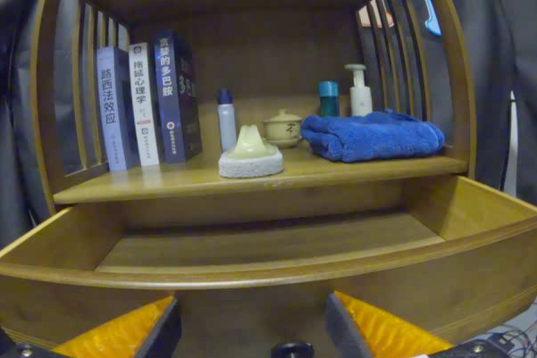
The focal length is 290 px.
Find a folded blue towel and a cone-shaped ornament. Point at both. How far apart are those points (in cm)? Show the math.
Folded blue towel: pixel (373, 135), depth ~ 34.9 cm
Cone-shaped ornament: pixel (251, 154), depth ~ 32.2 cm
Gap across the image ~ 15.9 cm
Depth gap = 34.9 - 32.2 = 2.7 cm
Distance = sqrt(gap across the image**2 + depth gap**2) = sqrt(15.9**2 + 2.7**2) = 16.1 cm
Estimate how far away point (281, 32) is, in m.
0.59
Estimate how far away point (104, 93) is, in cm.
43.4
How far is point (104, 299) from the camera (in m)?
0.14
